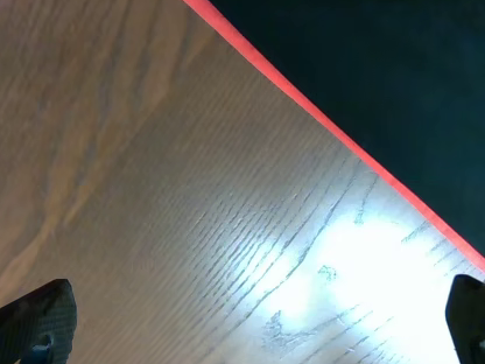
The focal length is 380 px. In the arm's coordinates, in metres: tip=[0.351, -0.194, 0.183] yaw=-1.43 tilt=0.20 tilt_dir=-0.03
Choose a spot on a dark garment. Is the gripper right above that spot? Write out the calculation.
Dark garment: at (462, 60)
Going straight down, the gripper lands at: (249, 157)
Gap right in the picture ≈ 0.148 m
Gap up in the picture ≈ 0.072 m
Picture right, in the arm's axes = (cos(yaw), sin(yaw)) = (cos(-1.43), sin(-1.43)) = (0.140, -0.990)
Picture up, in the arm's axes = (-sin(yaw), cos(yaw)) = (0.990, 0.140)
Move = gap right × picture right + gap up × picture up = 0.148 × (0.140, -0.990) + 0.072 × (0.990, 0.140) = (0.092, -0.136) m
New position = tip + move = (0.351, -0.194) + (0.092, -0.136) = (0.443, -0.330) m
Distance to move = √(0.092² + (-0.136)²) = 0.164 m
Lined up (within 0.02 m)? 0.164 ≥ 0.02, so no
